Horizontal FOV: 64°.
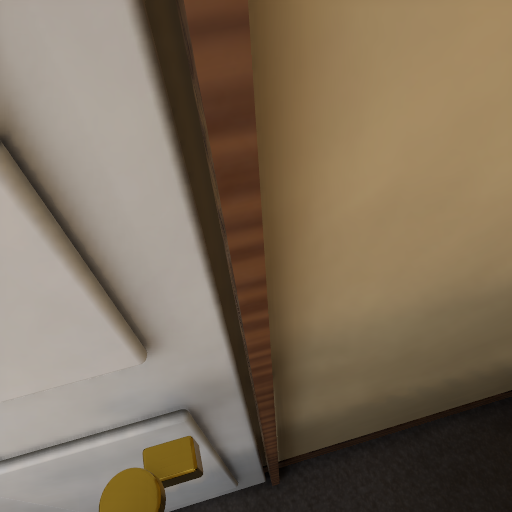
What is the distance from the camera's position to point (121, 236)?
0.271m

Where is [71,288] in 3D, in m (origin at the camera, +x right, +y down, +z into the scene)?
(-0.122, 0.022, 0.273)

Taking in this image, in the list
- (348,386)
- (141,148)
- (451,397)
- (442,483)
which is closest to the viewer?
(141,148)

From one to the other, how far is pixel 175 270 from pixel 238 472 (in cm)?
95.0

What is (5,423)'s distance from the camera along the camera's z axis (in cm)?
45.5

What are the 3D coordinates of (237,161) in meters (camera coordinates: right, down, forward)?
(-0.010, -0.052, 0.226)

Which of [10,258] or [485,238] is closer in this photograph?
[10,258]

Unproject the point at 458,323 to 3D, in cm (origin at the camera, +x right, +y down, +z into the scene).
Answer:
(34.6, 11.5, 70.1)

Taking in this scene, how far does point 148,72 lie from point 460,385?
119.2 centimetres

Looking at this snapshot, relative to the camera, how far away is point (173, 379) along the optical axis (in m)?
0.481

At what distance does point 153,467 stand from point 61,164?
14.84 inches

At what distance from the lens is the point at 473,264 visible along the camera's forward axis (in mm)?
530

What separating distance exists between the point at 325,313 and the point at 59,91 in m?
0.415

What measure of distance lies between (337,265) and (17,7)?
35.3 centimetres

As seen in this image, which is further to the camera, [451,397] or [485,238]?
[451,397]

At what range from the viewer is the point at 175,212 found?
0.266 metres

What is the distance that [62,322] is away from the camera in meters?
0.301

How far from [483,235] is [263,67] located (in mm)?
360

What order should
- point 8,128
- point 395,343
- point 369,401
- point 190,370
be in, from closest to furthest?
point 8,128 → point 190,370 → point 395,343 → point 369,401

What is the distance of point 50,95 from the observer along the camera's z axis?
18.7 centimetres

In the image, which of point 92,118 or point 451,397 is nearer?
point 92,118

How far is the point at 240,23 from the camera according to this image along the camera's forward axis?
0.554ft

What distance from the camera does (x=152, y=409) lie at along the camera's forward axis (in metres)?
0.542
